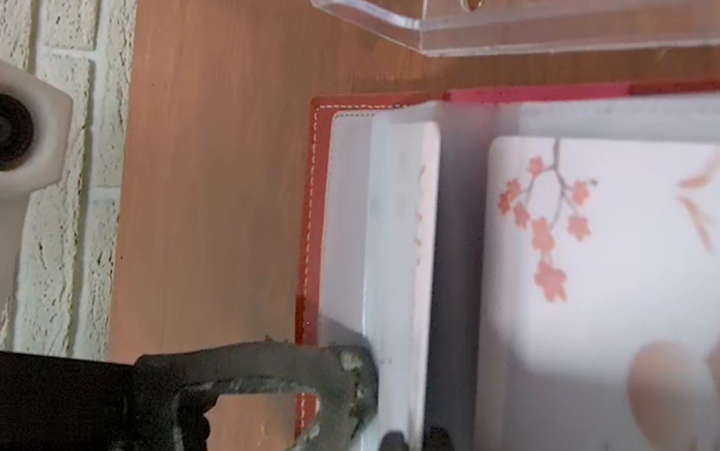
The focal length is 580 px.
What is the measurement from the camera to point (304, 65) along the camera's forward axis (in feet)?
0.637

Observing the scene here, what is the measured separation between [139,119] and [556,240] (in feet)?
1.279

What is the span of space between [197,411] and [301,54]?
0.107m

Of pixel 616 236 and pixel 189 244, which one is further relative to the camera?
pixel 189 244

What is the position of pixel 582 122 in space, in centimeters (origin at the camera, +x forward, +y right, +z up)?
(8.1, 3.3, 1.4)

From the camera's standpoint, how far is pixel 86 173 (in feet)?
1.761

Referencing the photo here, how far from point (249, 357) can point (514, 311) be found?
8.9cm

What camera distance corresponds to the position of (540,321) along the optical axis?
3.44 inches

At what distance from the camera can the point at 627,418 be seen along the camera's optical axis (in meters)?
0.075

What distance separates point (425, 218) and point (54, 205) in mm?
509

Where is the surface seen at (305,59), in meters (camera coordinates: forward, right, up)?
(0.192, -0.018, 0.053)

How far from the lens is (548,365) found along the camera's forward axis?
0.282 ft

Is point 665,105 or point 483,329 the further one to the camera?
point 483,329

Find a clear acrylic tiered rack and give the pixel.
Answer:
(604, 24)

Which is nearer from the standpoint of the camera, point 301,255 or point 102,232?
point 301,255

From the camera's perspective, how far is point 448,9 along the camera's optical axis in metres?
0.127

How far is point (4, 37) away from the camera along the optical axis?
479 millimetres

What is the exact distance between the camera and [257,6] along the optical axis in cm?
23.1
